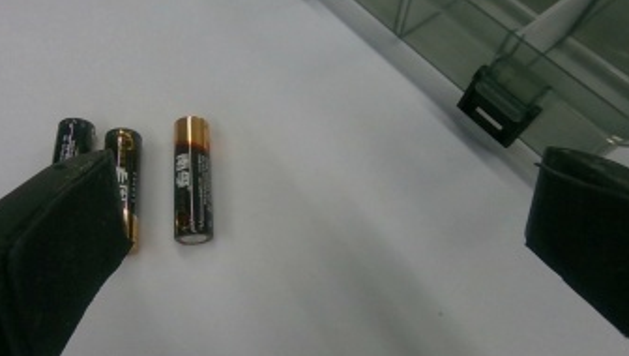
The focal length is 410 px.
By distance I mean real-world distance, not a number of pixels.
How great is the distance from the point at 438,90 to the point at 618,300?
0.12m

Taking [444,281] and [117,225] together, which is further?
[444,281]

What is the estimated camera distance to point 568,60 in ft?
0.62

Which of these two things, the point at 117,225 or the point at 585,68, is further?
the point at 585,68

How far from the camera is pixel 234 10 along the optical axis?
0.20 m

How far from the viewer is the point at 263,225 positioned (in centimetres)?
15.5

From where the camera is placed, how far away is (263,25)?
19.7cm

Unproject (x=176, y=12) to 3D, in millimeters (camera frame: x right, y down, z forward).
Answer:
(-70, -84, 201)

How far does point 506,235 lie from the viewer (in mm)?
154

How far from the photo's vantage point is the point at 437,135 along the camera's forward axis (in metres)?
0.17

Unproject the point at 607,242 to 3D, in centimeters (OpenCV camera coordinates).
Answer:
(5.0, 1.1, 7.2)

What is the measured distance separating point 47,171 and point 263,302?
0.09m

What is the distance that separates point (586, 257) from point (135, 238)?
0.450 ft

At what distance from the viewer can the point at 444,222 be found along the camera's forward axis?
0.16 meters

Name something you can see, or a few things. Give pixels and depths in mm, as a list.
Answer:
- box (444,14): 159 mm

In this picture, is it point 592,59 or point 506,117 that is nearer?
point 506,117

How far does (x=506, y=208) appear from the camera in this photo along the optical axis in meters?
0.16

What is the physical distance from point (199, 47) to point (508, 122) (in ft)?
0.46
